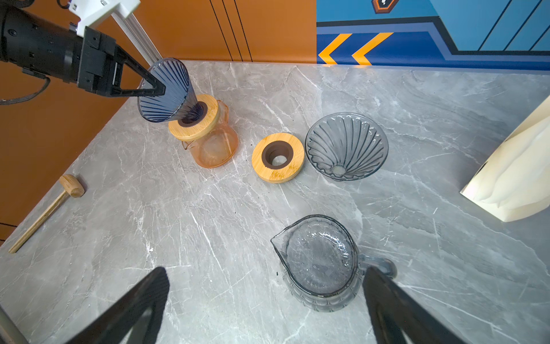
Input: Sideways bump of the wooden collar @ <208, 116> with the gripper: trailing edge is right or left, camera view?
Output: Right.
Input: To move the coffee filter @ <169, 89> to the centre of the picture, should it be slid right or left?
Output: Right.
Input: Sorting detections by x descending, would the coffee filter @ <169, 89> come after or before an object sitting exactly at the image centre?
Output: After.
